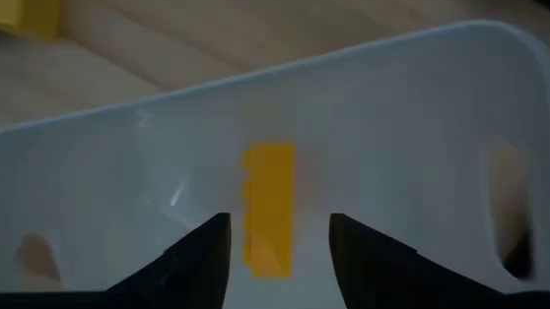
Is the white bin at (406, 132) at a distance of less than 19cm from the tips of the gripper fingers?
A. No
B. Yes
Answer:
B
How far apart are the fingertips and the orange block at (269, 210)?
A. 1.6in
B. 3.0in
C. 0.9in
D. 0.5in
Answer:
A
